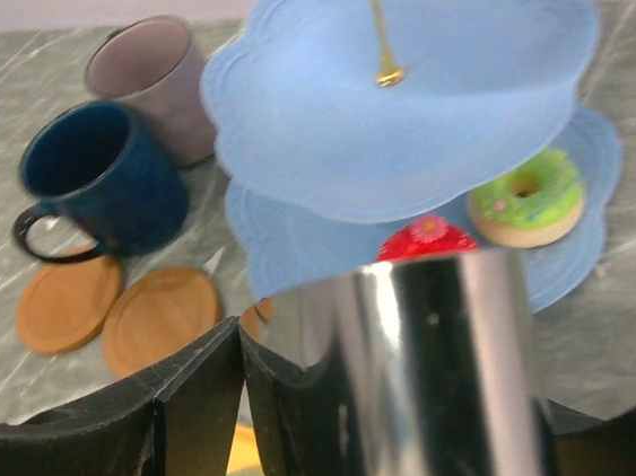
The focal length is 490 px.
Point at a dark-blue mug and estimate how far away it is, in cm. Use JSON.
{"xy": [102, 181], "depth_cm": 31.4}
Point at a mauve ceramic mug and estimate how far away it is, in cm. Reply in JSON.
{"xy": [145, 67], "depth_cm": 40.7}
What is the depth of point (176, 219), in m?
0.382
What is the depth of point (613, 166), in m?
0.303
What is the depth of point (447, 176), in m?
0.222
